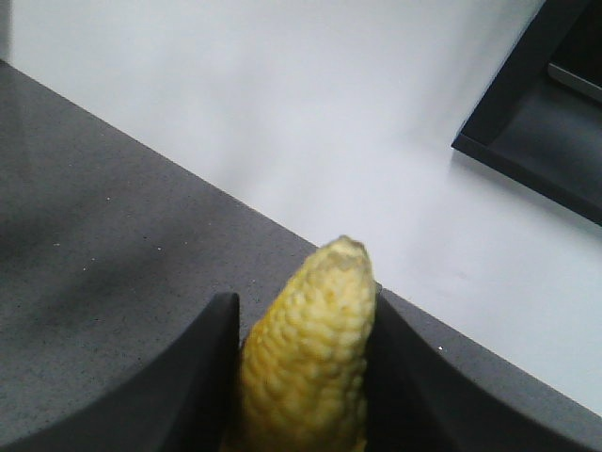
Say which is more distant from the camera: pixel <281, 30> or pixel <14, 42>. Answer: Pixel <14, 42>
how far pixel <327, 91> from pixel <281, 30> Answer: 10.5 centimeters
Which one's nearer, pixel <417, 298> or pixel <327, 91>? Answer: Pixel <327, 91>
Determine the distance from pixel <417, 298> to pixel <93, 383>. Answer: 50.5 centimeters
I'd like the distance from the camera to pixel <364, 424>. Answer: 9.9 centimeters
